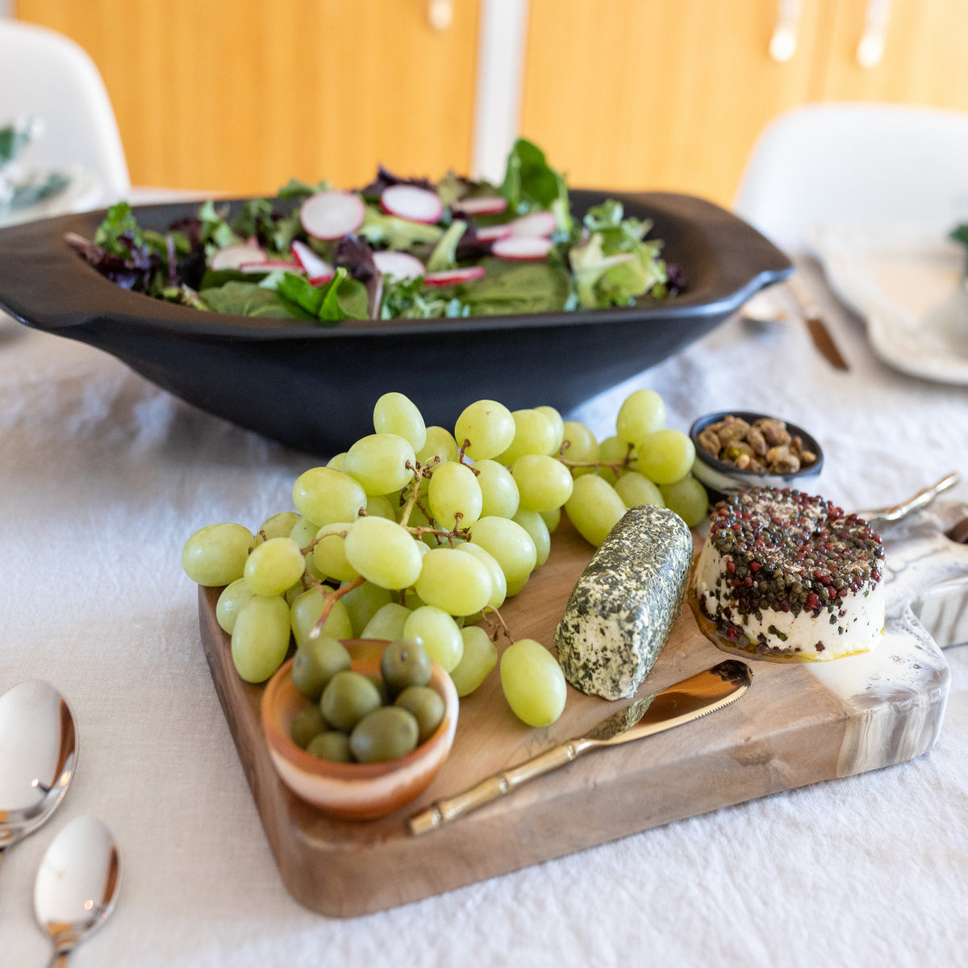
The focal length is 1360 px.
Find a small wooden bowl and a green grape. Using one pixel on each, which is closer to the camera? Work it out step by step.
Small wooden bowl: pixel (353, 776), depth: about 44.3 cm
Green grape: pixel (532, 682), depth: about 50.0 cm
Comparison: 44.3 < 50.0
Answer: small wooden bowl
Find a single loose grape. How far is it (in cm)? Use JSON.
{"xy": [260, 638], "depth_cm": 51.0}
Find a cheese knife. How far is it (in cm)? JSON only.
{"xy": [602, 735], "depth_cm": 50.3}
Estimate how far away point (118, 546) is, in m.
0.653
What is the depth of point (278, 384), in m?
0.635
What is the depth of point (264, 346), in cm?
60.6
